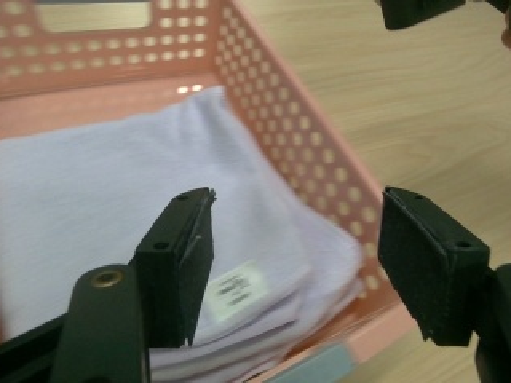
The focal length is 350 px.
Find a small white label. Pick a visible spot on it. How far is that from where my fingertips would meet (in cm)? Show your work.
Where the fingertips would meet: at (293, 214), depth ~ 11.4 cm
Small white label: at (238, 288), depth ~ 17.0 cm
Ahead = object depth - fingertip depth = 17.0 - 11.4 = 5.6 cm
Right of the fingertips ~ -2.2 cm
Down from the fingertips ~ 4.0 cm
Distance = sqrt(ahead**2 + right**2 + down**2) = sqrt(5.6**2 + (-2.2)**2 + 4.0**2) = 7.2 cm
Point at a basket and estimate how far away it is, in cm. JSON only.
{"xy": [24, 77], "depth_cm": 27.5}
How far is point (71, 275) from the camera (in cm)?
17.7
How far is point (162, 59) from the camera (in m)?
0.317
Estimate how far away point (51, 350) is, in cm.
6.2
